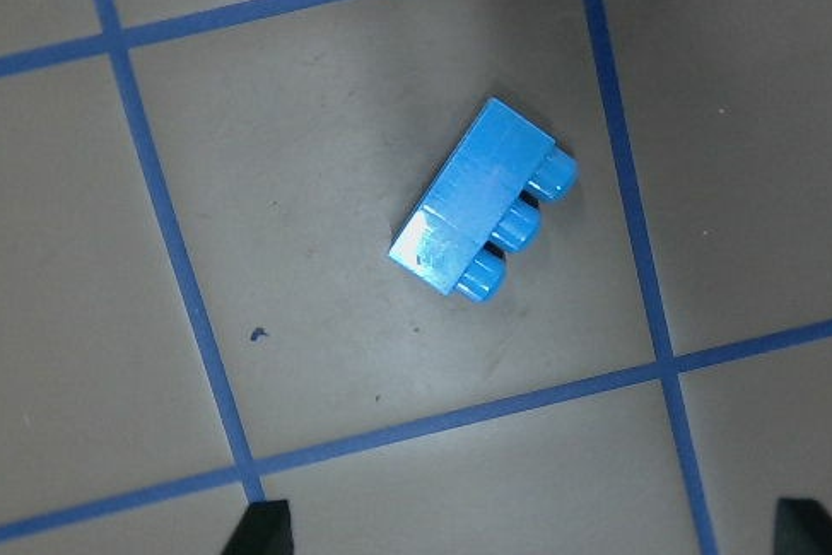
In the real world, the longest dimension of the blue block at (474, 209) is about 9.2 cm.
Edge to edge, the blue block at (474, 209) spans 5.6 cm.
